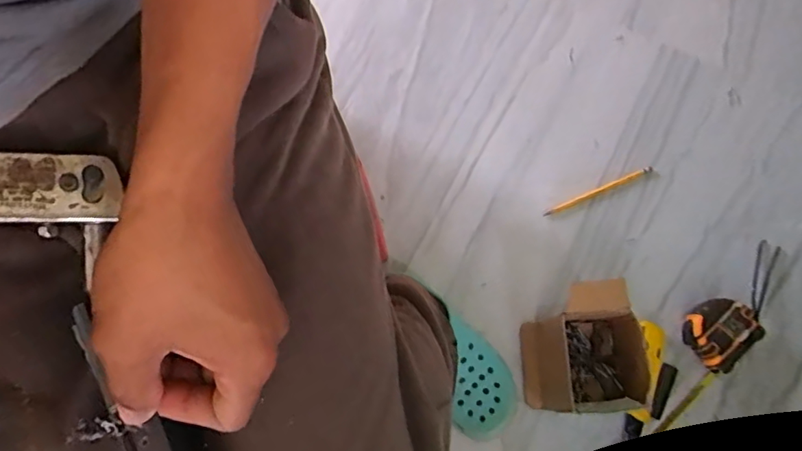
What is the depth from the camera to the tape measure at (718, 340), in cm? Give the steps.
Edges: (752, 309), (700, 362)
Actual size across the line of sight ≈ 10.5 cm
Size in the image = √((752 - 700)² + (362 - 309)²) = 74 px
Focal length ≈ 540 px
Depth = focal length × actual size / size in the image = 540 × 10.5 / 74 = 76.6 cm
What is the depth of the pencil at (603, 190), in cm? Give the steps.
Edges: (543, 215), (652, 167)
Actual size across the line of sight ≈ 18.0 cm
Size in the image = √((652 - 543)² + (215 - 167)²) = 119 px
Depth = focal length × actual size / size in the image = 540 × 18.0 / 119 = 81.7 cm
